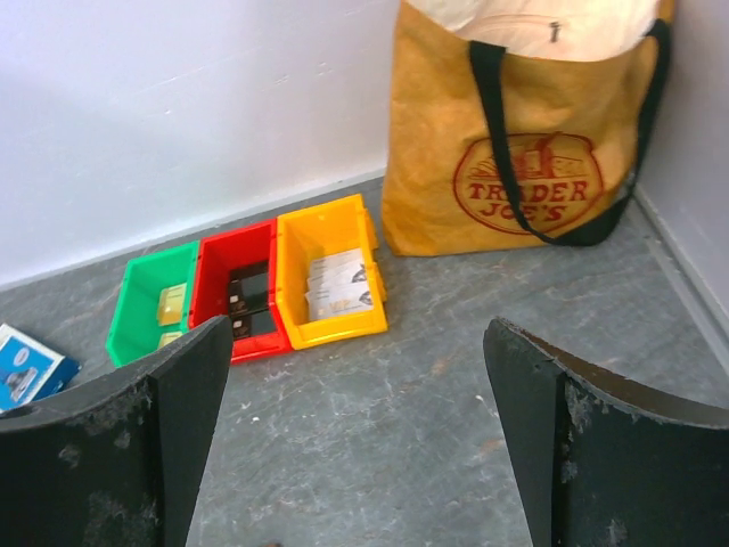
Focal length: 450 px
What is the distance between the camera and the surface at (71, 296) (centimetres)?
~77.7 cm

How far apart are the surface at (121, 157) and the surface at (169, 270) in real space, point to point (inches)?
~7.6 in

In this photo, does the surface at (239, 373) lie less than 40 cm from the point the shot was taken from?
no

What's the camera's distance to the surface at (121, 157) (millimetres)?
~679 mm

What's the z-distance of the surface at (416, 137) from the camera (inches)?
~19.1 in

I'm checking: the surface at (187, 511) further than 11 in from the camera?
no

